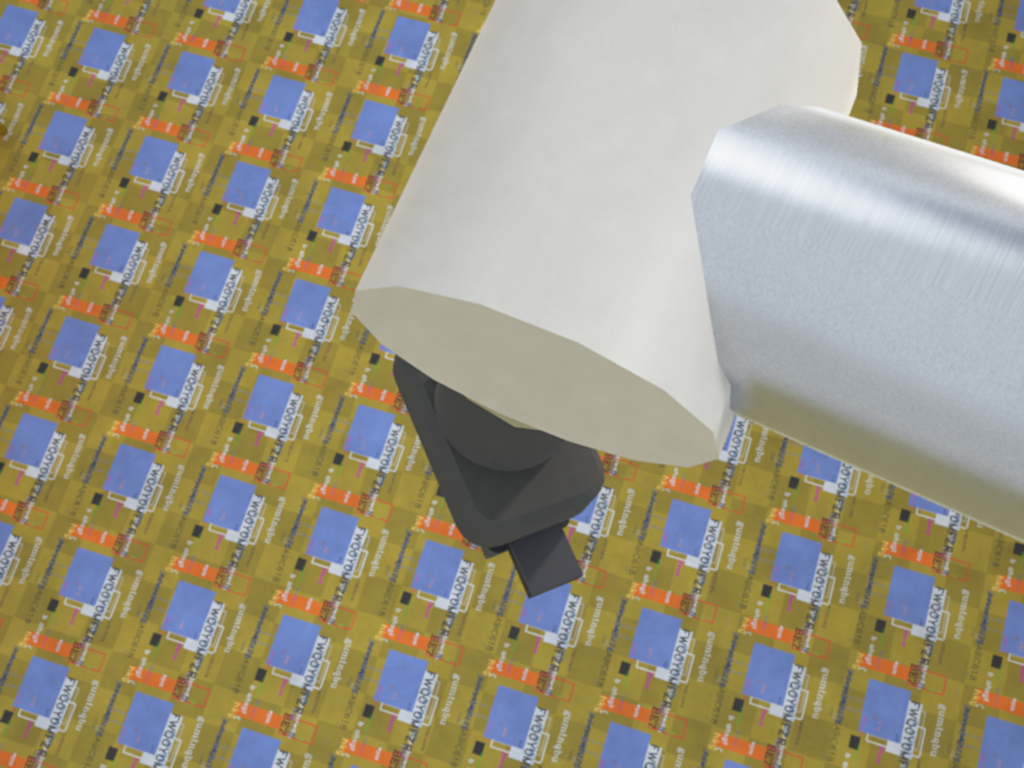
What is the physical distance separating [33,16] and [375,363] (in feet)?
2.70

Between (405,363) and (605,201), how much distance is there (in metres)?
0.19

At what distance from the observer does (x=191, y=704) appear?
1.44 metres

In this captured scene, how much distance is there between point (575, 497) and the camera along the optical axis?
396 millimetres

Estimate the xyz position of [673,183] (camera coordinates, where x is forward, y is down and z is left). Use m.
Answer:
(0.229, -0.043, -0.034)

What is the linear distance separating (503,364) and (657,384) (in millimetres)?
47

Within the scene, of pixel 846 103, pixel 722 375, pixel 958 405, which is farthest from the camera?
pixel 846 103

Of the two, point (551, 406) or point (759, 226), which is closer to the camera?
point (759, 226)

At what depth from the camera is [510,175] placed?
23.1 cm

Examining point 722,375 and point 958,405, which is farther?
point 722,375

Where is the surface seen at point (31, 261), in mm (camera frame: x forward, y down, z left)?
(1619, -184, 723)

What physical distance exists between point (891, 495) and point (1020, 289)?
135.2 cm

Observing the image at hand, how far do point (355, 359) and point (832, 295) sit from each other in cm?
137.2

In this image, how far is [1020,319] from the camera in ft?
0.67

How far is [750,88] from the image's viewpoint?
238 mm

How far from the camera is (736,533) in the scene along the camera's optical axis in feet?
4.83

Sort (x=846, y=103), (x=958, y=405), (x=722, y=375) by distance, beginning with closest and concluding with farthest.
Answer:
1. (x=958, y=405)
2. (x=722, y=375)
3. (x=846, y=103)

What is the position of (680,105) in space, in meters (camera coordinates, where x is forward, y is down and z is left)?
(0.231, -0.060, -0.036)

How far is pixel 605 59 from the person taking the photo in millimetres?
234

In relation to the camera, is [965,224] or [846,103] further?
[846,103]

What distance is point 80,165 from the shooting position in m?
1.66

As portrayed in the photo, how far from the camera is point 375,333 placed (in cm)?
28.2

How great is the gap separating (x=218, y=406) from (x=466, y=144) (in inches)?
54.09
